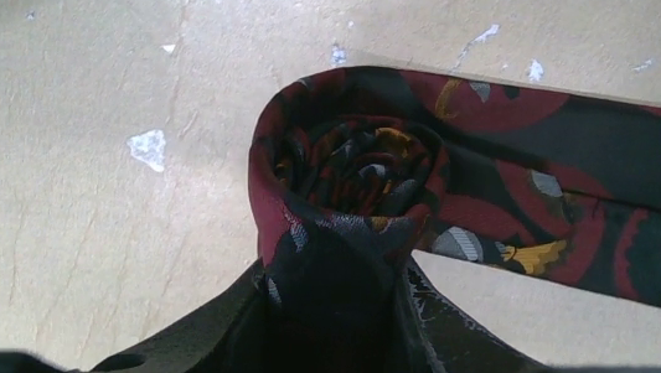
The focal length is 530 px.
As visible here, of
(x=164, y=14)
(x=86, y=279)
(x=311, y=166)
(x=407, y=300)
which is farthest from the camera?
(x=86, y=279)

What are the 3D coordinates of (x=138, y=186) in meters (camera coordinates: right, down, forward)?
(-0.078, 0.000, 0.224)

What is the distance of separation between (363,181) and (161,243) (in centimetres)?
10.7

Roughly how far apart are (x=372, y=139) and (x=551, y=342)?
0.392ft

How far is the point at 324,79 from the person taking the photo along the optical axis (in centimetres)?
17.7

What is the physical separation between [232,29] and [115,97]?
5.5cm

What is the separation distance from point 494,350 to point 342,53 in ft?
0.445

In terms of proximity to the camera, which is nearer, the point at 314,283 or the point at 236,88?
the point at 314,283

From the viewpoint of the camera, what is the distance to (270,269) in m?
0.126

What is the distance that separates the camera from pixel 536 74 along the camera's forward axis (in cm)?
18.3

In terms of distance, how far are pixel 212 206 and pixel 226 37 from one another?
6.8cm

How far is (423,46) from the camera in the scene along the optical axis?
0.612ft

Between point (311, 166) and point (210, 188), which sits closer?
point (311, 166)

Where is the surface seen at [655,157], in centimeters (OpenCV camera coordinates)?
(11.6, -1.0, 18.2)

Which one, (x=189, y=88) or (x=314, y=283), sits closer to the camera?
(x=314, y=283)

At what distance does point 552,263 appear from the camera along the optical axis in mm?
202

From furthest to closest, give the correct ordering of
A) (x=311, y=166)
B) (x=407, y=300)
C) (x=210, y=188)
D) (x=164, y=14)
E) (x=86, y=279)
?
(x=86, y=279) → (x=210, y=188) → (x=164, y=14) → (x=311, y=166) → (x=407, y=300)

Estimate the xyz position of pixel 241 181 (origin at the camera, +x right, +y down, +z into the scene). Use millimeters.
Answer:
(-35, -2, 216)

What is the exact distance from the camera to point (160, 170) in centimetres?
22.0

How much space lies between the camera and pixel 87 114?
217mm

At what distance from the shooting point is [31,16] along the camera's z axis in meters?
0.208

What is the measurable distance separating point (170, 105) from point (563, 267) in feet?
0.541

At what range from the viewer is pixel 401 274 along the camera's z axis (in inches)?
4.80
